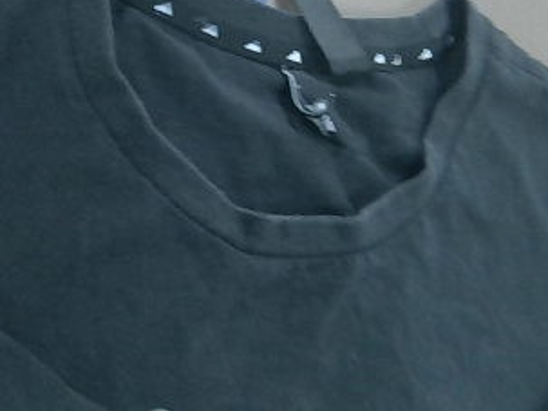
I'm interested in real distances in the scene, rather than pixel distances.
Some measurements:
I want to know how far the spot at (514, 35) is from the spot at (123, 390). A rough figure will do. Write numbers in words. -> Two hundred seventy-seven millimetres.
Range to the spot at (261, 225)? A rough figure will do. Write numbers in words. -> Three hundred fourteen millimetres.
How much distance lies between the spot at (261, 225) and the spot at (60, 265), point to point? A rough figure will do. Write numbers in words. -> Seventy-eight millimetres.
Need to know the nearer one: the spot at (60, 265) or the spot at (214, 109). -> The spot at (60, 265).
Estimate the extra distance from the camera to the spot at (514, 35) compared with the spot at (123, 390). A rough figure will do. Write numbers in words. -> One hundred sixty-one millimetres.
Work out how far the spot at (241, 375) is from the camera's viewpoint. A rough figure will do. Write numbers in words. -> Three hundred one millimetres.
